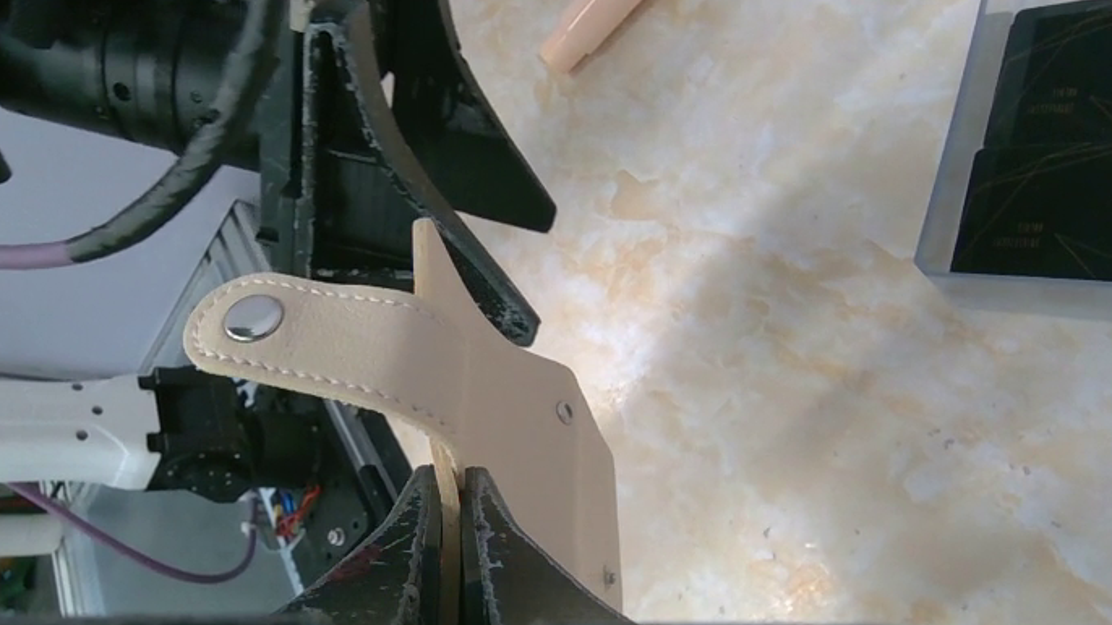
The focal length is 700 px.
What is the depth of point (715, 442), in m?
0.366
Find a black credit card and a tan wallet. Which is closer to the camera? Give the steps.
Black credit card: at (1064, 199), depth: about 26.7 cm
Tan wallet: at (401, 353), depth: about 12.7 cm
Comparison: 12.7 < 26.7
Closer to the camera: tan wallet
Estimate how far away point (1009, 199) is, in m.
0.279
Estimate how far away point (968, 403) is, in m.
0.294
